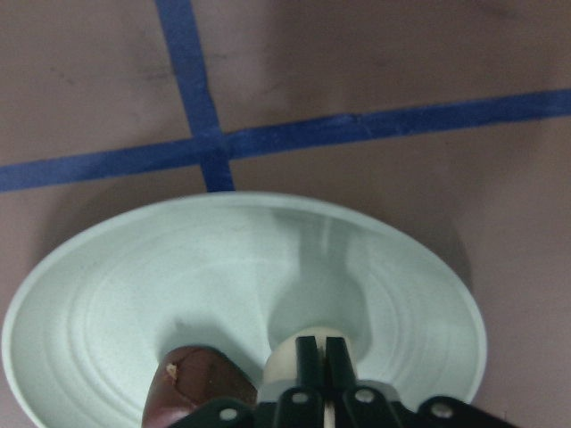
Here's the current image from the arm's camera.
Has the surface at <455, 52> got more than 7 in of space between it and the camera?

no

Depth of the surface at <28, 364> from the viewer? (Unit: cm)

17.0 cm

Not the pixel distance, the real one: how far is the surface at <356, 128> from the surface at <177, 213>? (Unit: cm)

6.8 cm

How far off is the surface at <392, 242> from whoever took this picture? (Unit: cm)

14.2 cm

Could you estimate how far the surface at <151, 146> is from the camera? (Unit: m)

0.141 m

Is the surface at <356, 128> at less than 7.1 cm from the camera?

no

